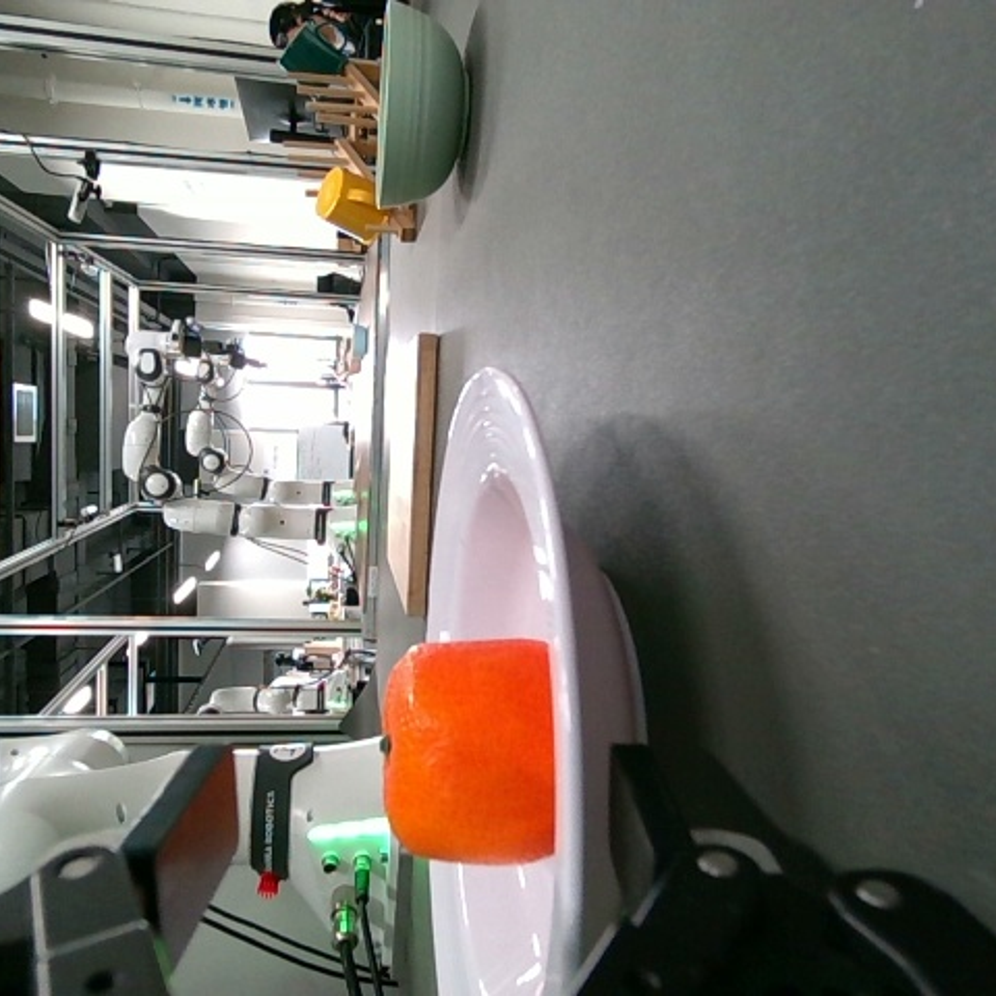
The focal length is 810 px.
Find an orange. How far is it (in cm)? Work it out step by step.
Pixel: (469, 748)
Opposite edges: (467, 642), (467, 862)
Span in the image = 862 − 642 = 220 px
Physical span ≈ 6.0 cm
Distance = focal length × physical span ÷ span in the image = 810 × 6.0 ÷ 220 = 22.1 cm
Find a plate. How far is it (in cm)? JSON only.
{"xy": [517, 928], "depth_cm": 24.4}
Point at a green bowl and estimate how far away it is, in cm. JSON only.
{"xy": [424, 81], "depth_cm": 50.6}
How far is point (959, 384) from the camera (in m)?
0.102
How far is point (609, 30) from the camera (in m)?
0.248
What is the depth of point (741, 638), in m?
0.154
